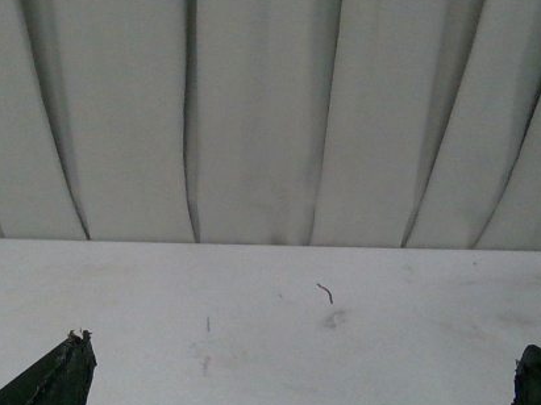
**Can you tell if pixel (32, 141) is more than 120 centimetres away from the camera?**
No.

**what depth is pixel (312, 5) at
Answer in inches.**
18 inches.

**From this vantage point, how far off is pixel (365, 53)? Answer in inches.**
19 inches.

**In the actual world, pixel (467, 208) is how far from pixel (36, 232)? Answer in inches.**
19 inches.

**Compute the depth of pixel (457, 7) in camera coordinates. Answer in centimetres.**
47 centimetres.

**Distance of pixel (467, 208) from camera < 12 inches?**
No.

